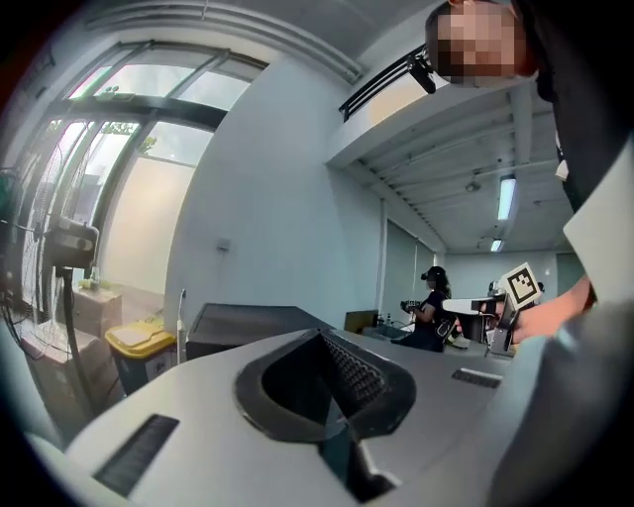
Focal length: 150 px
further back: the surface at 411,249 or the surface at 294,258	the surface at 411,249
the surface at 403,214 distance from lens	2.60 m
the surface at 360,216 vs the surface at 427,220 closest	the surface at 360,216
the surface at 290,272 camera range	1.32 m
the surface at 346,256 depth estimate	1.72 m
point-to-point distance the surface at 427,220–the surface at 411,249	0.81 m
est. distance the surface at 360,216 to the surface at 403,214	1.34 m
